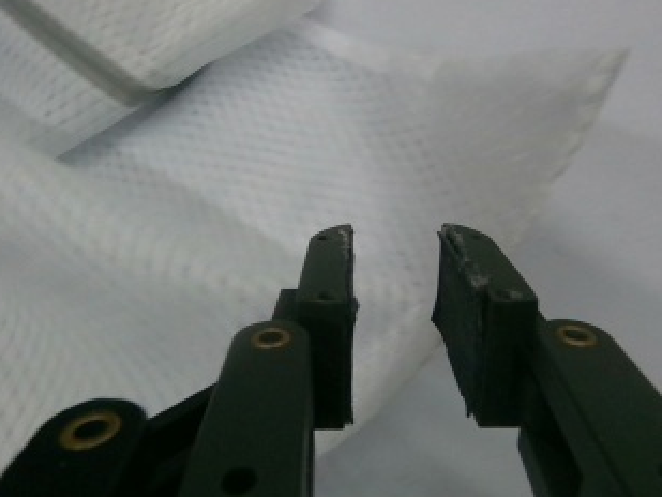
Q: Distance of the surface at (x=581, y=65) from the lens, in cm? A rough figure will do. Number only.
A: 18
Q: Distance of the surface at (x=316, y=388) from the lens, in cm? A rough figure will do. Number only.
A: 8
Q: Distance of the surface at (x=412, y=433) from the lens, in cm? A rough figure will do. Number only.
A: 14
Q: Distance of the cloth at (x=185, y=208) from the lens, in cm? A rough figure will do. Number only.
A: 20
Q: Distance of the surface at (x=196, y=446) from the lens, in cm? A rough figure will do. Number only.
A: 5
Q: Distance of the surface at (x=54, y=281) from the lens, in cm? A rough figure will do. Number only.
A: 19
